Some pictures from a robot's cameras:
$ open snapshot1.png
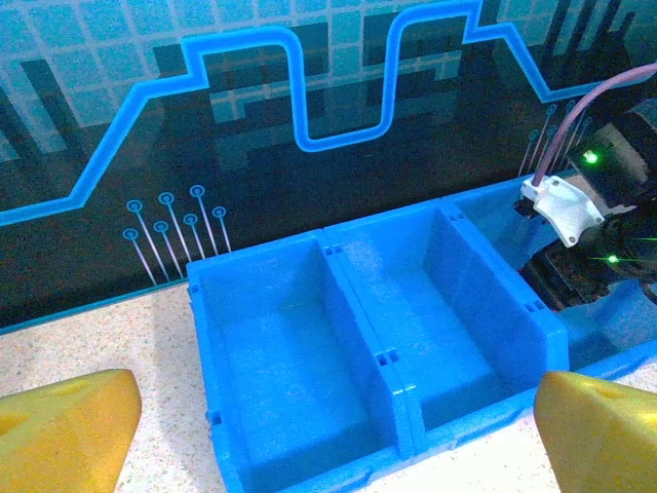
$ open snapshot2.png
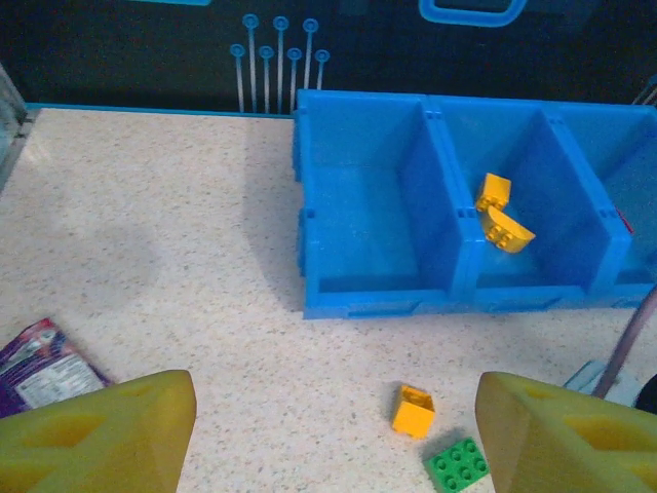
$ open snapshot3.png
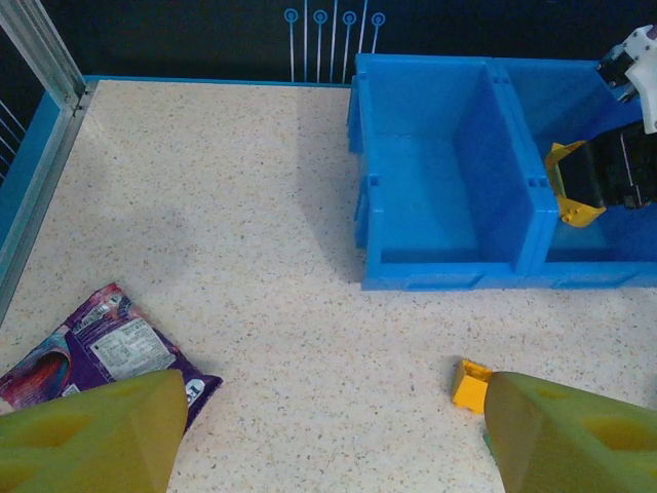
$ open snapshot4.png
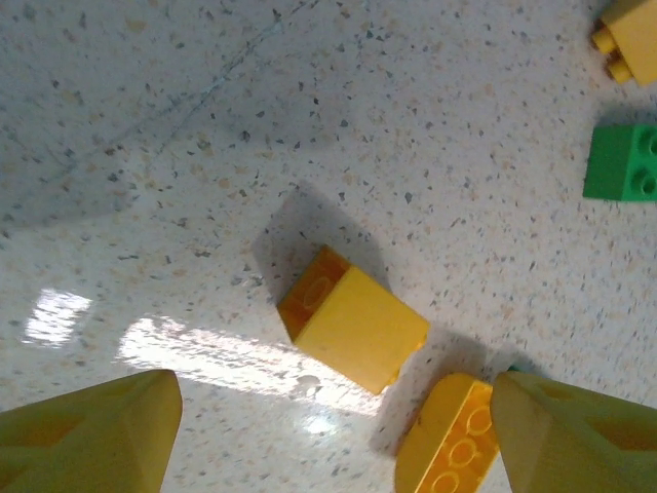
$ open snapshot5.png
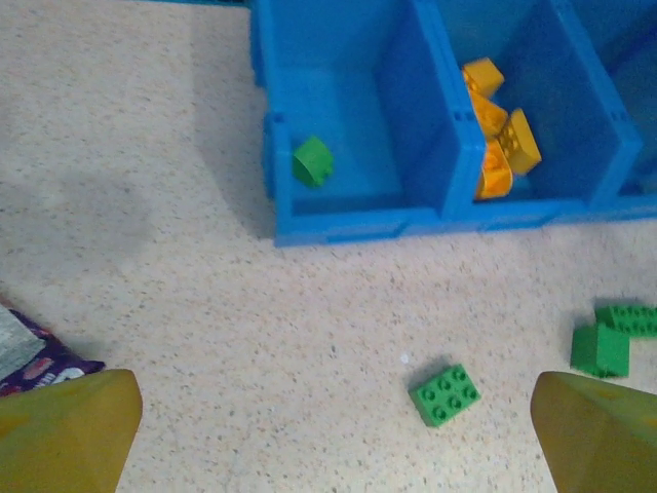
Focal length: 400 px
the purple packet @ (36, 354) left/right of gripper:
left
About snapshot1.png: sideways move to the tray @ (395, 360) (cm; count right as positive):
5.3
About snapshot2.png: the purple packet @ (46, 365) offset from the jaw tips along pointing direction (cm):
18.6
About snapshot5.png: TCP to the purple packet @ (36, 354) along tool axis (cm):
14.5
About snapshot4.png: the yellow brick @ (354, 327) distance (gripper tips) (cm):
3.7
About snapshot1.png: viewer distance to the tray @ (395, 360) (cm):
34.5
